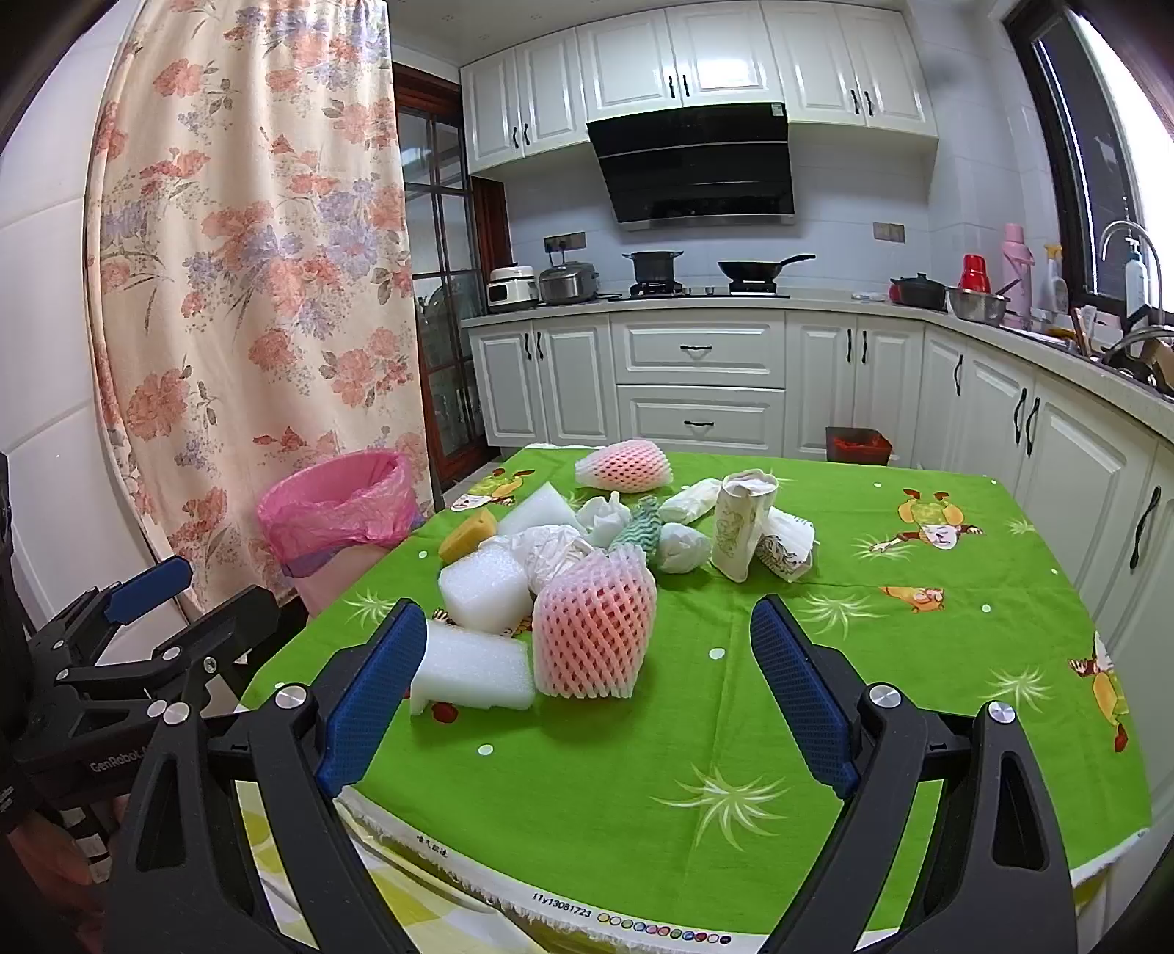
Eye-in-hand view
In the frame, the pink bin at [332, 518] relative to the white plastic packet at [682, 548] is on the left.
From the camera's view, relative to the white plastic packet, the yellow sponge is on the left.
